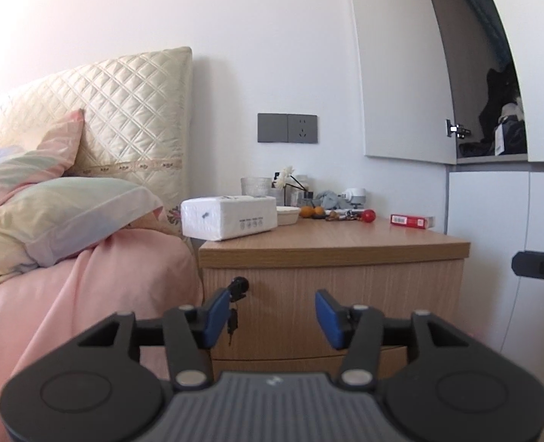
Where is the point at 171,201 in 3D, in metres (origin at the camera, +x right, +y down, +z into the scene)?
(-0.245, -0.049, 0.653)

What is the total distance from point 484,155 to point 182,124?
2.989ft

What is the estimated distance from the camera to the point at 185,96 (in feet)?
2.188

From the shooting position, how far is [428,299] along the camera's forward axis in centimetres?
37.8

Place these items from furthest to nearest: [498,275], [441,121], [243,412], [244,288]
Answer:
[441,121] > [498,275] > [244,288] > [243,412]

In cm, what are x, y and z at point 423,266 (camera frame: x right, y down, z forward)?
(22.3, 6.6, 36.9)

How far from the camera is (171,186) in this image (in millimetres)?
652

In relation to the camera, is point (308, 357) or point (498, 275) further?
point (498, 275)

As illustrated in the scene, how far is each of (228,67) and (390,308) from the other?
760 millimetres

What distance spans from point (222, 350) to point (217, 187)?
0.511 m

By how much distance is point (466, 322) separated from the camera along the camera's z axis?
0.702 meters

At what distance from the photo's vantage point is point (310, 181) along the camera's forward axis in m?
0.809

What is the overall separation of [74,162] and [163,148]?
0.856 ft

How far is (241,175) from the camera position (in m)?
0.791

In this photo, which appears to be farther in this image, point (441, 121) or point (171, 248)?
point (441, 121)

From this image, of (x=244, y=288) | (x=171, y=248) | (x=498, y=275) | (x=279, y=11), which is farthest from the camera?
(x=279, y=11)

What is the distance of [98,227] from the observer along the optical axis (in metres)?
0.364

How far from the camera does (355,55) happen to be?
76.5 centimetres

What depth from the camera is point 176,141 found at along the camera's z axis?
65.4 cm

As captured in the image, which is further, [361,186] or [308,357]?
[361,186]

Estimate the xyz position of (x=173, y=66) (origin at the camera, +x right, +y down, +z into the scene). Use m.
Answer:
(-0.262, -0.414, 0.638)

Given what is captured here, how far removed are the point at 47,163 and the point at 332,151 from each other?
2.433ft

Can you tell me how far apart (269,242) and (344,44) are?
0.741 m
